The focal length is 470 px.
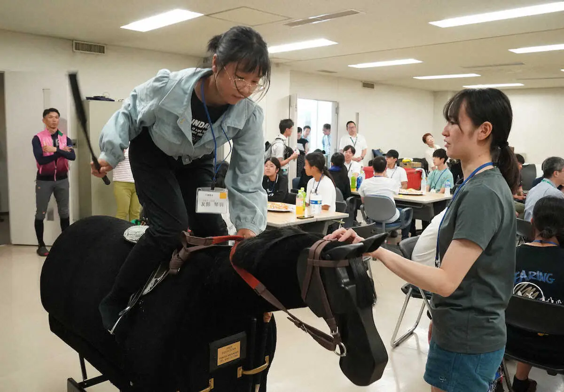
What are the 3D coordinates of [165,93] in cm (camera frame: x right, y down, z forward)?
(-43, -38, 173)

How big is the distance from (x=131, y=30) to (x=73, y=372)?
542 centimetres

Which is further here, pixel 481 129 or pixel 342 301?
pixel 481 129

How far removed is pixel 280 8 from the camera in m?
5.70

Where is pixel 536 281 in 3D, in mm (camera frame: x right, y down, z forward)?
(1400, 471, 2561)

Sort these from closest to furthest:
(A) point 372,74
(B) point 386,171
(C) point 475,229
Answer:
(C) point 475,229
(B) point 386,171
(A) point 372,74

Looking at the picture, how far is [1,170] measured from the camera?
8492mm

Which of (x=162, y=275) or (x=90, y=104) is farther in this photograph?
(x=90, y=104)

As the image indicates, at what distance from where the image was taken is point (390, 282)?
5188 millimetres

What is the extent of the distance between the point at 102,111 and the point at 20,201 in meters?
1.76

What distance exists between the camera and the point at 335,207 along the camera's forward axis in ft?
18.0

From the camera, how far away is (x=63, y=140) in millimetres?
6266

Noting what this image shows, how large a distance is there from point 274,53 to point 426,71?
430cm

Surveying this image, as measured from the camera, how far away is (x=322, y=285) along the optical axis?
1146mm

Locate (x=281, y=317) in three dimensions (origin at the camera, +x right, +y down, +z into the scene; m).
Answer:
(0.00, 1.09, 4.16)

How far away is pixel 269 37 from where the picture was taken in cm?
739

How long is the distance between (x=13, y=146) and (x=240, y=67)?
20.2 feet

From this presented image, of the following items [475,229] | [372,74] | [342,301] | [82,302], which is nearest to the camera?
[342,301]

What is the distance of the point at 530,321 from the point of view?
90.2 inches

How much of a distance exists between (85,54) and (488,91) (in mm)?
7660

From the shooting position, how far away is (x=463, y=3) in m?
5.31

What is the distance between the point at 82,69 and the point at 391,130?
963 centimetres
